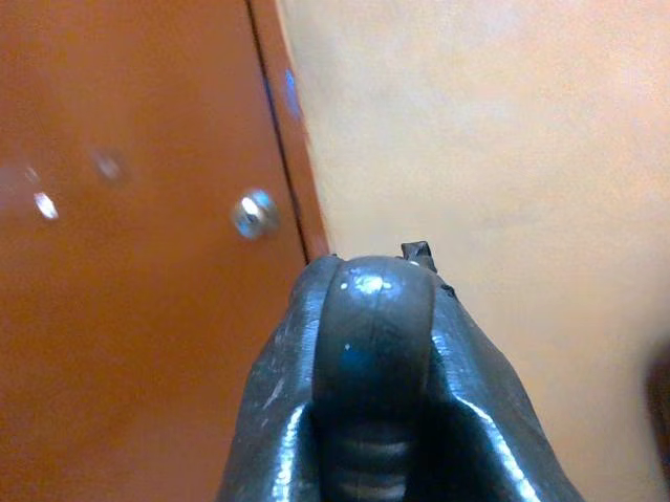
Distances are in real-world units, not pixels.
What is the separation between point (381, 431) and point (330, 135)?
1.847ft

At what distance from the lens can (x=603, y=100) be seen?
503 millimetres

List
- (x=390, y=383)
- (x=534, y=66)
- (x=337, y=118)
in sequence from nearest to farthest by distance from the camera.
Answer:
(x=390, y=383)
(x=534, y=66)
(x=337, y=118)

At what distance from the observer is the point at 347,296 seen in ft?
0.198

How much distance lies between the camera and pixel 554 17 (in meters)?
0.492

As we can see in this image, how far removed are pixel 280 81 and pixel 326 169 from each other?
0.132m

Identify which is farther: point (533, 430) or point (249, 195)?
point (249, 195)

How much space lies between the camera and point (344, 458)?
0.061 metres

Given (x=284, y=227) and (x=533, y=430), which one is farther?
(x=284, y=227)

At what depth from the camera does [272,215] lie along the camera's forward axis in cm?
61.7

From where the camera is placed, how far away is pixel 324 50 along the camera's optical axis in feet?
1.861

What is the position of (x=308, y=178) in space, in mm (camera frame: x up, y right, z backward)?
(103, -36, -601)

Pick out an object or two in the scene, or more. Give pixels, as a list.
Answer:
- brown door (126, 262)

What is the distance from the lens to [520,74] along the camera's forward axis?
1.686 feet

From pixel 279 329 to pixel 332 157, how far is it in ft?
1.783

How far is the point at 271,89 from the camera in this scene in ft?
1.900

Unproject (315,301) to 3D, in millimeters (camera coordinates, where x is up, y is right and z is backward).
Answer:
(-8, -3, -71)

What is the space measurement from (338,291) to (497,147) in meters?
0.542
